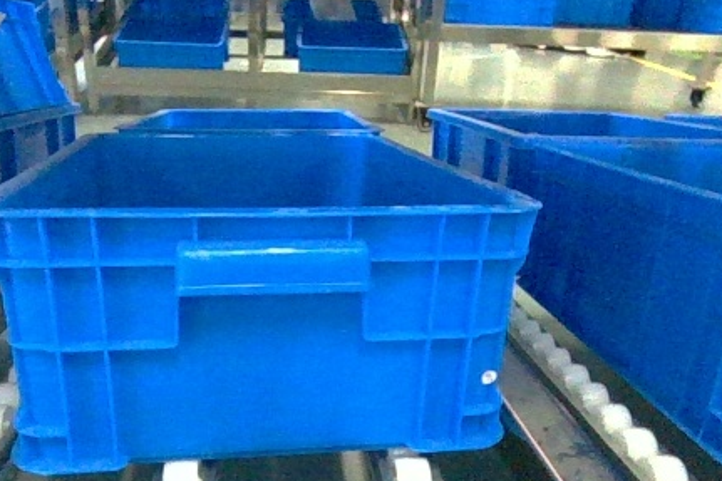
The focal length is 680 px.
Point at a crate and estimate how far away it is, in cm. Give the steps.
Position in the image: (260, 300)
Endpoints: (5, 299), (516, 270)
Size in pixels = √((516 - 5)² + (299 - 270)²) = 512 px
True size ≈ 28.9 cm
Depth = focal length · true size / size in pixels = 680 · 28.9 / 512 = 38.4 cm
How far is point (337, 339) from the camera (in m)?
0.397
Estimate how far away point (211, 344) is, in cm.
38.9
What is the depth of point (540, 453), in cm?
40.7
